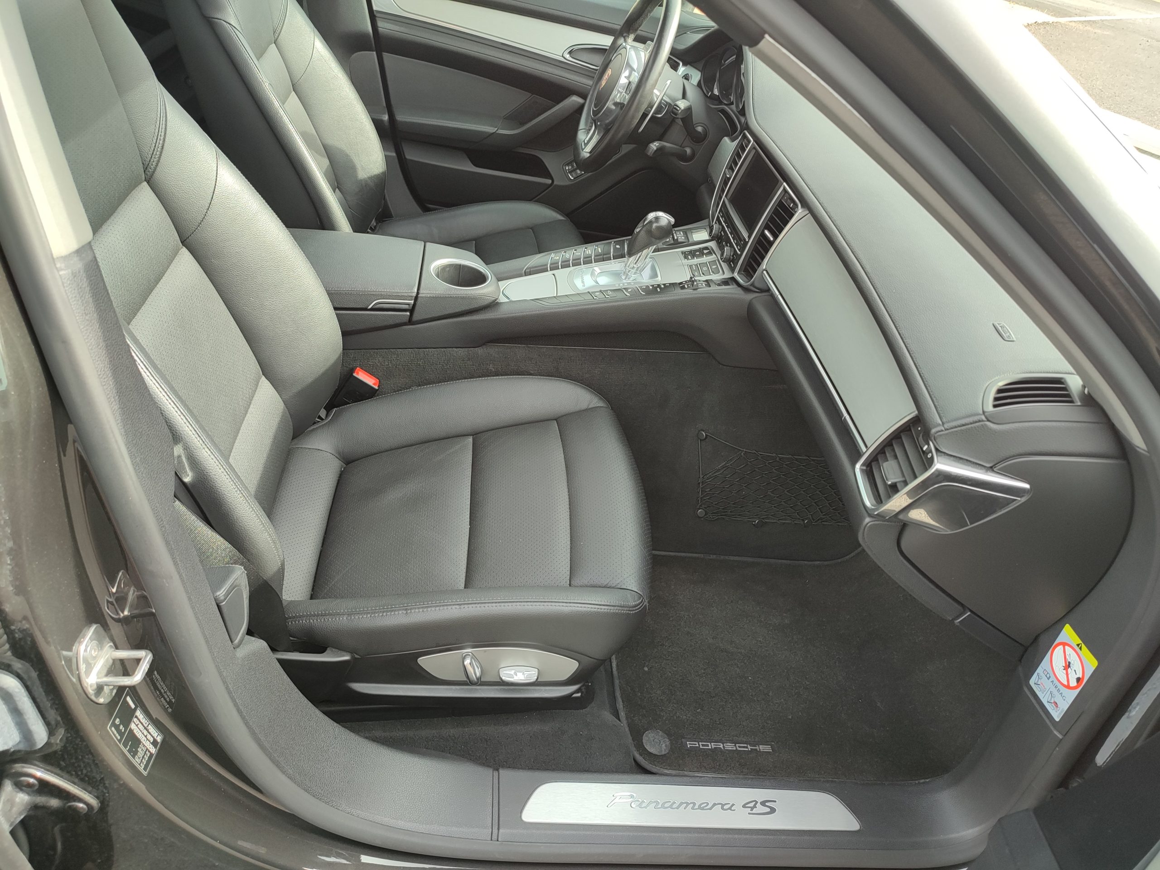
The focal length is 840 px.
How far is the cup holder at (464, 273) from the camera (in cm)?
137.5
